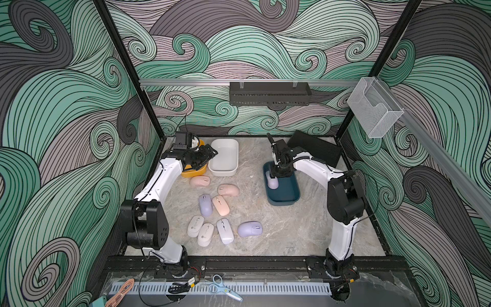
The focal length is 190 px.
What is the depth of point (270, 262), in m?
0.77
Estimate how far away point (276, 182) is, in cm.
98.8
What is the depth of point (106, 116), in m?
0.78
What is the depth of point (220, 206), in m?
0.91
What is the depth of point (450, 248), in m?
0.61
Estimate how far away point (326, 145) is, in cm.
112.9
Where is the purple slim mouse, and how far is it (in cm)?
(206, 205), 90.6 cm
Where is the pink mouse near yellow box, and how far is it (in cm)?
(196, 181), 99.6 cm
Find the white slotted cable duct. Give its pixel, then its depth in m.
(155, 288), 0.712 m
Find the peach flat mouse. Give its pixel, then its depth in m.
(218, 202), 0.916 m
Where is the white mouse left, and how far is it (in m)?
(197, 222), 0.853 m
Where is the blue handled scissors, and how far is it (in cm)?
(218, 285), 70.5 cm
